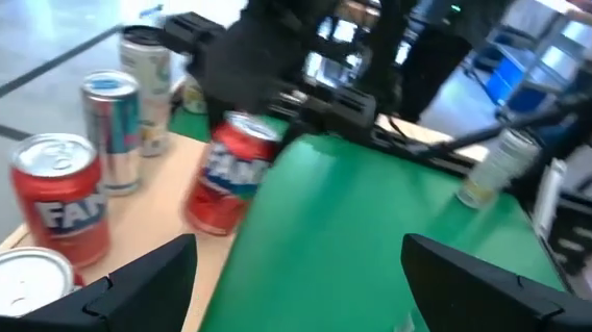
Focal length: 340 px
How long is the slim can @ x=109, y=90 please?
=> 5.5 inches
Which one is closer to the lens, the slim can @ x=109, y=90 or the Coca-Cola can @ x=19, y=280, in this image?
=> The Coca-Cola can
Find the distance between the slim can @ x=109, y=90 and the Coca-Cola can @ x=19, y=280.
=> 8.1 inches
